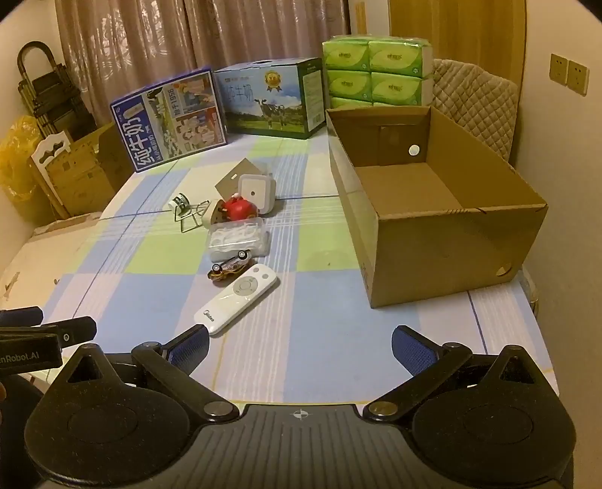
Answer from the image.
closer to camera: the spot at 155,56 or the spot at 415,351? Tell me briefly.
The spot at 415,351, I think.
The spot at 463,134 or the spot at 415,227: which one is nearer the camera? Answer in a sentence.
That would be the spot at 415,227.
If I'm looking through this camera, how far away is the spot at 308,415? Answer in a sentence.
I'd say 2.2 in.
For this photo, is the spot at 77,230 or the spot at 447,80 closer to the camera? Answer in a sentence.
I'd say the spot at 447,80.
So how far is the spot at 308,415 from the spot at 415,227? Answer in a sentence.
It's about 8.2 in.
